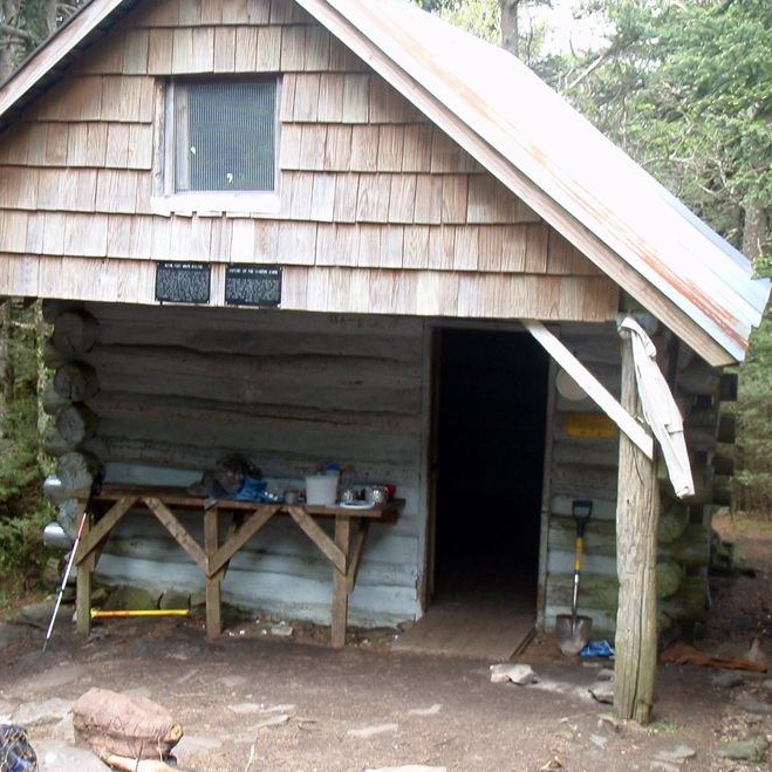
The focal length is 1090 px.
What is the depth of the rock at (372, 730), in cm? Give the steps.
Edges: (347, 734), (398, 725)
Actual size ≈ 34.8 cm
Apparent size = √((398 - 347)² + (734 - 725)²) = 52 px
Depth = focal length · actual size / apparent size = 1090 · 34.8 / 52 = 729.5 cm
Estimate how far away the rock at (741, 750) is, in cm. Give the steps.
Edges: (714, 753), (768, 744)
Actual size ≈ 33.3 cm
Apparent size = √((768 - 714)² + (753 - 744)²) = 55 px
Depth = focal length · actual size / apparent size = 1090 · 33.3 / 55 = 659.9 cm
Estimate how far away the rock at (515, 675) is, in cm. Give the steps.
Edges: (490, 672), (535, 675)
Actual size ≈ 34.0 cm
Apparent size = √((535 - 490)² + (675 - 672)²) = 45 px
Depth = focal length · actual size / apparent size = 1090 · 34.0 / 45 = 823.6 cm
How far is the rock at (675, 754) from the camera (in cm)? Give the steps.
Edges: (655, 759), (694, 749)
Actual size ≈ 24.6 cm
Apparent size = √((694 - 655)² + (759 - 749)²) = 40 px
Depth = focal length · actual size / apparent size = 1090 · 24.6 / 40 = 670.4 cm
